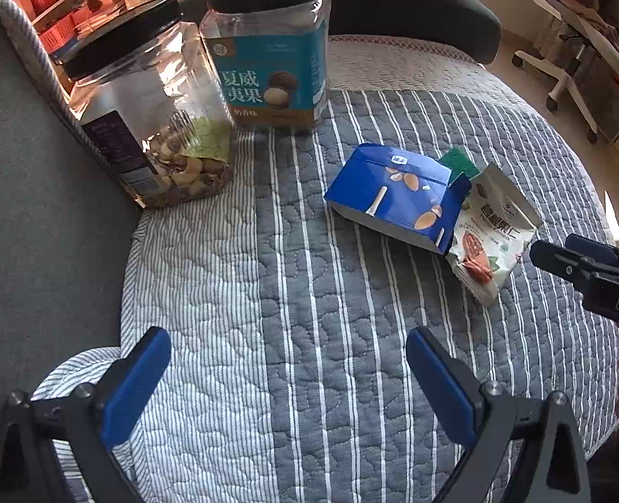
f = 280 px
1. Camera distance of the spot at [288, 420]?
Looks like 174 mm.
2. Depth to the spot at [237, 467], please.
Close to 158 mm.
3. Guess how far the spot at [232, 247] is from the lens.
About 217 mm.
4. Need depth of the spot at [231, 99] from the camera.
The camera is 222 mm from the spot at [231, 99].
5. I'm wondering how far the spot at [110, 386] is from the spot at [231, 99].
Somewhere around 242 mm.
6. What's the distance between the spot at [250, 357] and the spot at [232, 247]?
It's about 86 mm.
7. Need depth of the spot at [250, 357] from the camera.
It's 189 mm away.
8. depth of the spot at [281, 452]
Roughly 165 mm.
